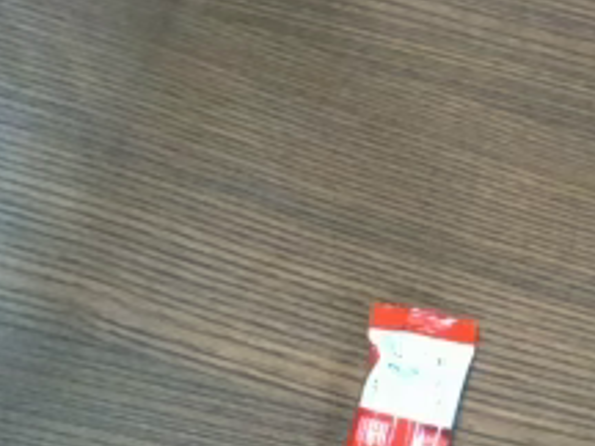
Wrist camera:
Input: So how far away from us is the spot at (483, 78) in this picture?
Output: 10.8 inches.
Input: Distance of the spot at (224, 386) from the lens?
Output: 9.9 inches.
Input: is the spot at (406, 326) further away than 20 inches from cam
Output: No.
